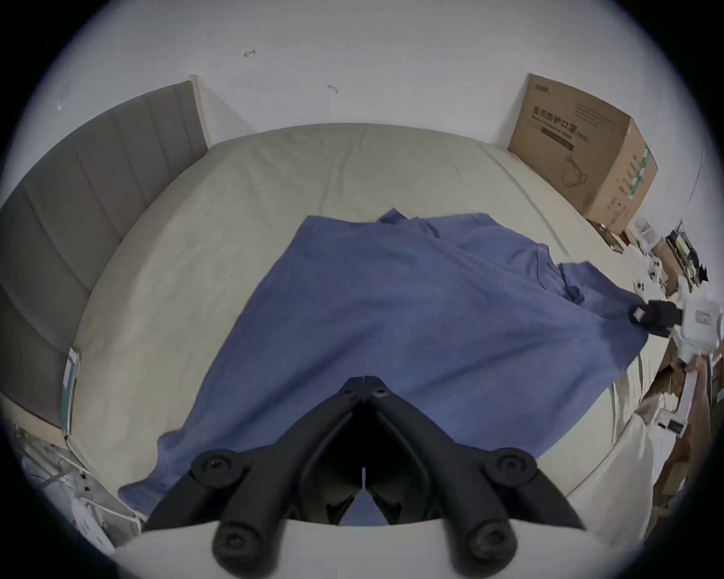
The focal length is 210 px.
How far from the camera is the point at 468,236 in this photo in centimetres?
30.6

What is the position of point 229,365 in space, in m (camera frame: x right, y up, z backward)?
(-0.133, -0.075, -0.181)

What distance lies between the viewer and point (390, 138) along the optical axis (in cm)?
59.2

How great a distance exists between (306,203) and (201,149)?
76.6 centimetres

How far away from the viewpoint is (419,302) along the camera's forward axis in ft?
0.769

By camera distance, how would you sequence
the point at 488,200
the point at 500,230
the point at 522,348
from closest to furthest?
the point at 522,348
the point at 500,230
the point at 488,200

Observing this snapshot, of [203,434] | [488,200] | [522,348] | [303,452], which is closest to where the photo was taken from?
[303,452]

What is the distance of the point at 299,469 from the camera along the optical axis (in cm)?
4.6

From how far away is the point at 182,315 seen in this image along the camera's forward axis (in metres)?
0.207

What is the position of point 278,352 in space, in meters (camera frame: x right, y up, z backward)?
(-0.082, -0.060, -0.193)

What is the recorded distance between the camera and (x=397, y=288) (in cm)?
24.3

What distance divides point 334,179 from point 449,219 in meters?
0.234

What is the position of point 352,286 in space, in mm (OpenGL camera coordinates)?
(-11, 4, -242)

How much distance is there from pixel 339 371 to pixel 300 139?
2.335 feet

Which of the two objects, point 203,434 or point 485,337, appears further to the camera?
point 485,337

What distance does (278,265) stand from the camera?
0.256 metres

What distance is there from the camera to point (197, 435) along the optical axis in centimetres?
13.4

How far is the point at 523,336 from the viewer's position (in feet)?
0.682

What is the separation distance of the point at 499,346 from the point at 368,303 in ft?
0.506

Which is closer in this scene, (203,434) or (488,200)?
(203,434)

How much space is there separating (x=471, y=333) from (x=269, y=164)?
55.1 cm

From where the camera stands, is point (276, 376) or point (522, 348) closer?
point (276, 376)

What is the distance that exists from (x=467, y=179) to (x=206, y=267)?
570 millimetres
